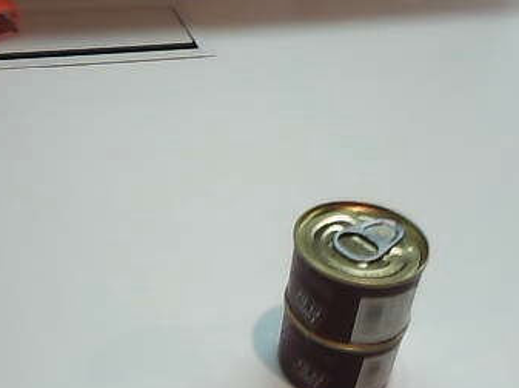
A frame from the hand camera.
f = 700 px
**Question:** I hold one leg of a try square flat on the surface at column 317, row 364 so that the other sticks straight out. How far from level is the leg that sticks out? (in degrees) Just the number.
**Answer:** 2

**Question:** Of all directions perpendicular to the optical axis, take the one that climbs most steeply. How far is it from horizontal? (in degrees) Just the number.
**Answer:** 55

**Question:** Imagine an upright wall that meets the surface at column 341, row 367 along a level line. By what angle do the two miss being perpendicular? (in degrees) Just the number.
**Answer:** 88

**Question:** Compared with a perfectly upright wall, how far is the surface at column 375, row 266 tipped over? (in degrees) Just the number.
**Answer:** 85

